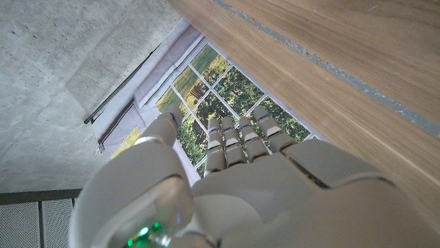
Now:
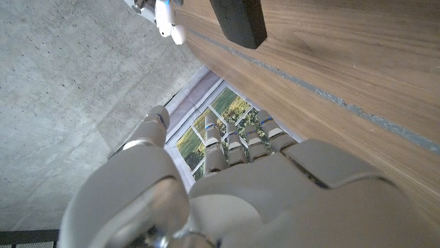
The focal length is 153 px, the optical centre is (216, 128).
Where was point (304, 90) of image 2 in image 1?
[276, 42]
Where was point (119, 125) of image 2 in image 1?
[91, 85]
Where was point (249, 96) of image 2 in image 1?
[230, 54]
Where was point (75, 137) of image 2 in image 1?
[42, 96]
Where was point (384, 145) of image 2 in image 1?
[335, 92]
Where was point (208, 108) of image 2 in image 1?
[188, 67]
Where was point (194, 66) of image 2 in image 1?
[172, 19]
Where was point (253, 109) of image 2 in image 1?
[233, 68]
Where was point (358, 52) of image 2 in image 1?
out of view
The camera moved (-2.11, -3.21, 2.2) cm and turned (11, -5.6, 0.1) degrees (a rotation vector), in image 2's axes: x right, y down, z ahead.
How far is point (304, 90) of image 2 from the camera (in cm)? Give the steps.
Same point in image 1: (276, 42)
Lens distortion: small, but non-square pixels can throw off triangulation
Estimated depth ≈ 30.9 cm
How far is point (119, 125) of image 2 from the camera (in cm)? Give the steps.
Same point in image 1: (91, 85)
Lens distortion: small
Corrected for the turn = (91, 85) rotated by (-11, 5.6, -0.1) degrees = (118, 117)
Disparity in y = 117 - 125 = -8 px, too small to triangulate
Estimated depth ≈ 93.1 cm
